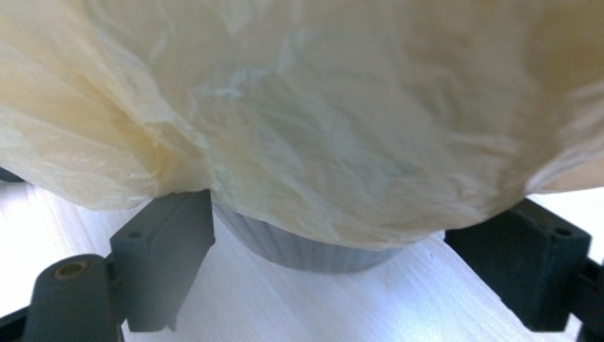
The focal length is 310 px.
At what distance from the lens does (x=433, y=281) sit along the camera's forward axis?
194 mm

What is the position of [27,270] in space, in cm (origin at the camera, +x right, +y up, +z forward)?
(-19.1, -6.9, 21.4)

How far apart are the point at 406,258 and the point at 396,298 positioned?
0.027 metres

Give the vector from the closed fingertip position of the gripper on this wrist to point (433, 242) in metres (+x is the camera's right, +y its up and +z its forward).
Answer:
(0.080, -0.042, 0.096)

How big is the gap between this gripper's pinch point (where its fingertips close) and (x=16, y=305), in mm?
229

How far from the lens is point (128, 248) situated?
0.063 m

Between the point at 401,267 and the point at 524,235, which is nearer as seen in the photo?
the point at 524,235

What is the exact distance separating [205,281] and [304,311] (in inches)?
2.64

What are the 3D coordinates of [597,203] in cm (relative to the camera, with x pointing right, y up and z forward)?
(20.8, -2.3, 21.6)

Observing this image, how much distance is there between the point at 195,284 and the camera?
0.202 metres

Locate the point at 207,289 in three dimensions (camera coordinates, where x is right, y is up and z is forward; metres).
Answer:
(-0.061, -0.077, 0.199)

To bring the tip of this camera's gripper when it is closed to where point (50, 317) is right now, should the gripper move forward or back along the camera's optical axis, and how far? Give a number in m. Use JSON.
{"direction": "back", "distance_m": 0.062}

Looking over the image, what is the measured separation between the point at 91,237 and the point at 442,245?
248 millimetres

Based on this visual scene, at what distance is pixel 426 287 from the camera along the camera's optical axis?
0.192m

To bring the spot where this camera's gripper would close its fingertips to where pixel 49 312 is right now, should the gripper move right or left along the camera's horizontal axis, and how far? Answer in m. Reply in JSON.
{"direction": "left", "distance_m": 0.050}

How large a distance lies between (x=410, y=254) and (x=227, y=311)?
123 millimetres

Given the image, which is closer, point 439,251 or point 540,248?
point 540,248

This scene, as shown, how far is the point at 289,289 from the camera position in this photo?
19.6 cm

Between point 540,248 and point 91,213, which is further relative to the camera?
point 91,213

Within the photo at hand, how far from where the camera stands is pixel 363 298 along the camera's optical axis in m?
0.191

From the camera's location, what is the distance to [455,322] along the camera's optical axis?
0.181m

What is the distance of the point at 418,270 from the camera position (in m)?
0.198

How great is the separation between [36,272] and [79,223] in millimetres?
40

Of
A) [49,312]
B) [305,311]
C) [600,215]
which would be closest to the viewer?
[49,312]

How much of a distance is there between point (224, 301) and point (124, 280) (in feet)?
0.472

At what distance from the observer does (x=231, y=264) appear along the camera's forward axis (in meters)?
0.208

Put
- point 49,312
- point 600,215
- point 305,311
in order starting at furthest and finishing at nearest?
point 600,215 > point 305,311 > point 49,312
